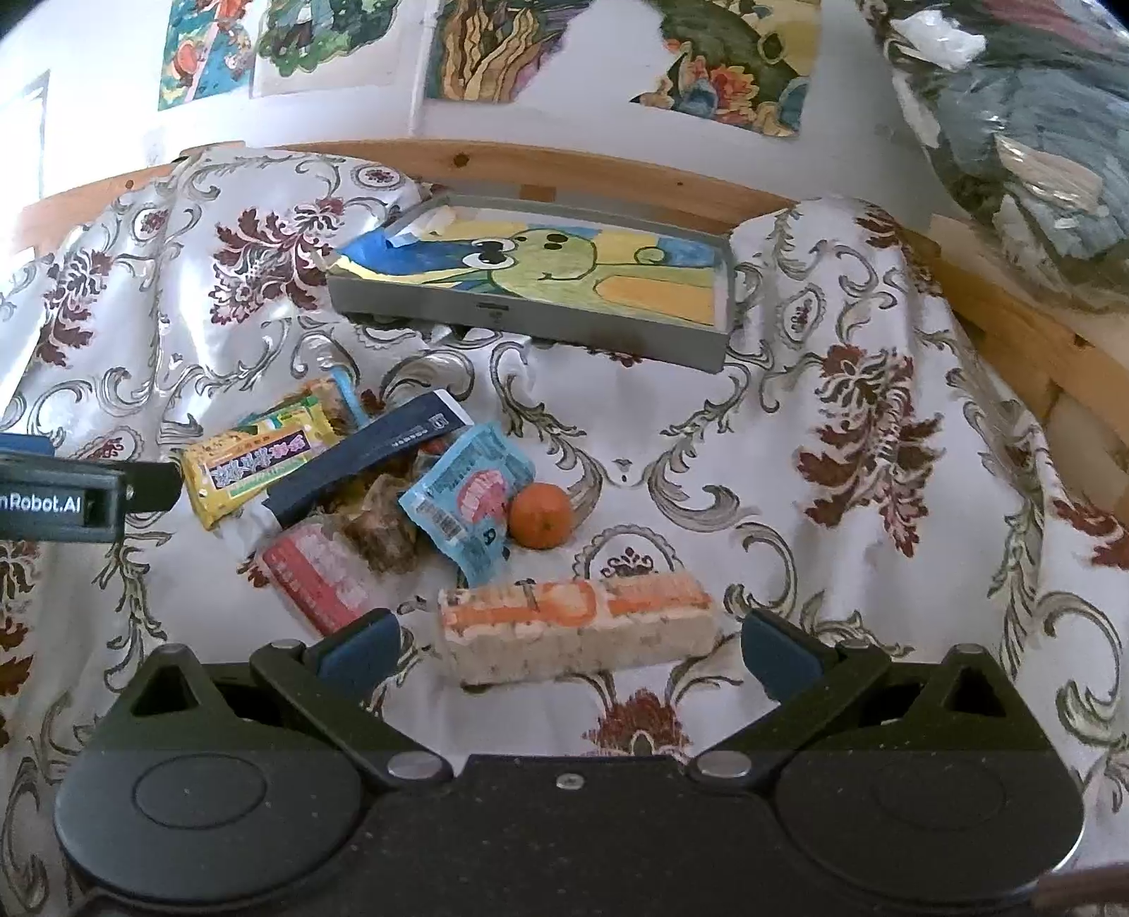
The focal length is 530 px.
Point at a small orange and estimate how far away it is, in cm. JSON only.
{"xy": [538, 511], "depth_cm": 29.0}
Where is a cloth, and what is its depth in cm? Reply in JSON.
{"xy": [895, 501], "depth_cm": 25.9}
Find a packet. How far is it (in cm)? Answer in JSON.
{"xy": [460, 501], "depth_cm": 27.4}
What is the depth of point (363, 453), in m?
0.298
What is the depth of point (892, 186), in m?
0.582
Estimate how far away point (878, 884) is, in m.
0.032
